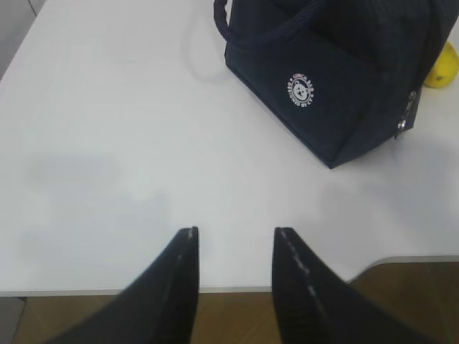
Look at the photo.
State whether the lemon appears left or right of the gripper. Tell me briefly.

Easy: right.

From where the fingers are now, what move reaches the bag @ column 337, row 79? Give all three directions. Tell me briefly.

Roughly 84 mm right, 33 mm up and 196 mm forward.

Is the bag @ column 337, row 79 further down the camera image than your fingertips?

No.

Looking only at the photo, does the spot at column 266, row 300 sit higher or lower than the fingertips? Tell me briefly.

In the photo, the spot at column 266, row 300 appears lower than the fingertips.

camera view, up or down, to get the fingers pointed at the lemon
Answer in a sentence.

The answer is up.

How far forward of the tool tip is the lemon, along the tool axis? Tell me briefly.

About 305 mm along the axis.

